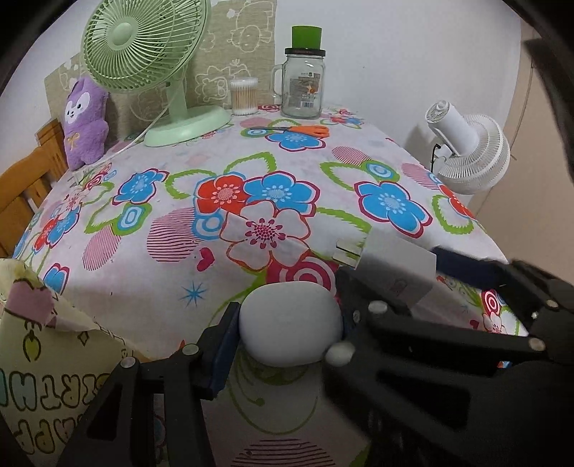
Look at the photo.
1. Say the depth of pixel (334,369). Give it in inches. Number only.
2.2
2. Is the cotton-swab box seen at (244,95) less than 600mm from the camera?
Yep
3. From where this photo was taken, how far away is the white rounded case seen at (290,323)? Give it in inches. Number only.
4.1
